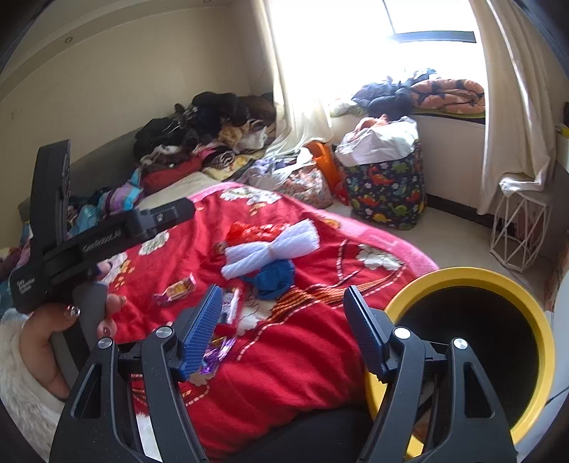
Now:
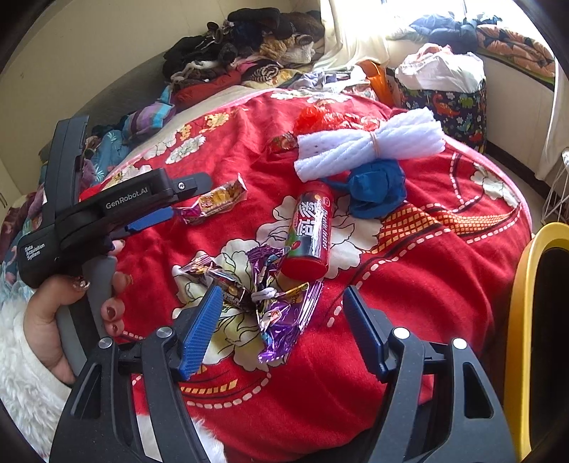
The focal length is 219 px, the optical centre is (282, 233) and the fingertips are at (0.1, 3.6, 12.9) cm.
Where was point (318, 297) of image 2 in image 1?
[232, 344]
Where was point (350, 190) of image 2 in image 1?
[254, 283]
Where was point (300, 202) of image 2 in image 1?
[224, 293]
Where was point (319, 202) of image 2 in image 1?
[235, 292]
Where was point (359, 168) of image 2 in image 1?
[263, 268]
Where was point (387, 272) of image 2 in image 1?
[272, 330]
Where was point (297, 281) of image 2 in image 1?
[219, 336]
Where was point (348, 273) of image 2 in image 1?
[250, 332]
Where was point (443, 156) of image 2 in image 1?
[334, 245]
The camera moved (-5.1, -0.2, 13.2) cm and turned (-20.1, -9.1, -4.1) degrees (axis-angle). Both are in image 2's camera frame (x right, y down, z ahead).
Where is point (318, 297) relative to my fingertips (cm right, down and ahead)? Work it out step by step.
Same point in image 1: (232, 344)
Lens distortion: too large to triangulate
Depth ≈ 14.2 cm
Right of the camera ≈ 2.4 cm
Down from the camera ≈ 4.3 cm
From the fingertips = (right, down, depth) − fingertips = (2.4, 4.3, 14.2) − (0.1, 3.6, 12.9) = (2.3, 0.7, 1.3) cm
Between the fingers? maybe
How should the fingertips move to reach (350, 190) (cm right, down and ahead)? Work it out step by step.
Same point in image 1: (254, 283)
Lens distortion: too large to triangulate
Depth ≈ 18.4 cm
Right of the camera ≈ 6.0 cm
Down from the camera ≈ -3.9 cm
From the fingertips = (right, down, depth) − fingertips = (6.0, -3.9, 18.4) − (0.1, 3.6, 12.9) = (5.9, -7.5, 5.5) cm
Between the fingers? no
